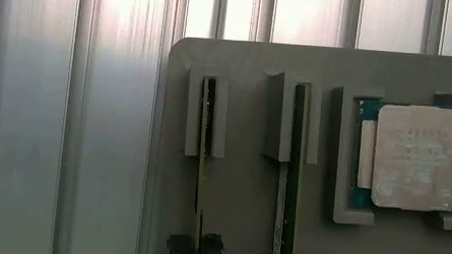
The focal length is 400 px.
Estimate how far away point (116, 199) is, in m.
0.182
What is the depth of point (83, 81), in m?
0.182
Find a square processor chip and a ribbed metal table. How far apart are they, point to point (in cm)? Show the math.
Square processor chip: pixel (418, 157), depth ≈ 16.4 cm
Ribbed metal table: pixel (2, 128), depth ≈ 18.1 cm
Gap across the image ≈ 18.0 cm
Depth gap = 18.1 - 16.4 = 1.7 cm
Distance = sqrt(gap across the image^2 + depth gap^2) = sqrt(18.0^2 + 1.7^2) = 18.1 cm
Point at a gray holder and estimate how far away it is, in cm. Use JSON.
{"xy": [245, 62], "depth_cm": 17.5}
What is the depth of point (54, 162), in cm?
18.2
